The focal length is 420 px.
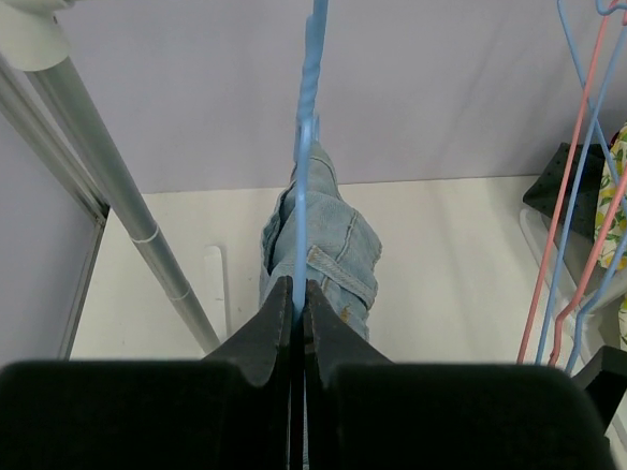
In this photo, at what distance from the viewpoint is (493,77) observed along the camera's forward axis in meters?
0.579

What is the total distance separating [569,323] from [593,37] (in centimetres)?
38.8

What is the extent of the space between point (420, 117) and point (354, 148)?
11.4 cm

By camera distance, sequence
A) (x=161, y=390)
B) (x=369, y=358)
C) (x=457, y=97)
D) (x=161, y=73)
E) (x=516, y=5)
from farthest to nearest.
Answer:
(x=457, y=97) → (x=161, y=73) → (x=516, y=5) → (x=369, y=358) → (x=161, y=390)

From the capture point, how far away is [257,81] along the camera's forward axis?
56.6cm

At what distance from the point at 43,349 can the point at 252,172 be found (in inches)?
16.57

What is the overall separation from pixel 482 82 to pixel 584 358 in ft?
1.352

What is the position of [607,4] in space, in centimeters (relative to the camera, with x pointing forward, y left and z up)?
(49.7, -35.0, 27.4)

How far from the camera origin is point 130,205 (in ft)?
0.869

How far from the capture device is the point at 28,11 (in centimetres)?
15.5

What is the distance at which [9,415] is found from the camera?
0.104 feet

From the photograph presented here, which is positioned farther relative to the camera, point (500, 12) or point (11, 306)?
point (11, 306)

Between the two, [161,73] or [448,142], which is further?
[448,142]

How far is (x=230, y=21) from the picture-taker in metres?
0.492

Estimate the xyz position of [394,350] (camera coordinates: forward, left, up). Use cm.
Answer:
(60.2, -11.6, -16.5)

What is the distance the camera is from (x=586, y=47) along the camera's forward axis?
54.5 cm

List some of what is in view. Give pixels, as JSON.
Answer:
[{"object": "thin light-blue wire hanger", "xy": [306, 132]}]

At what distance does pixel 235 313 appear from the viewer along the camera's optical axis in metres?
0.633
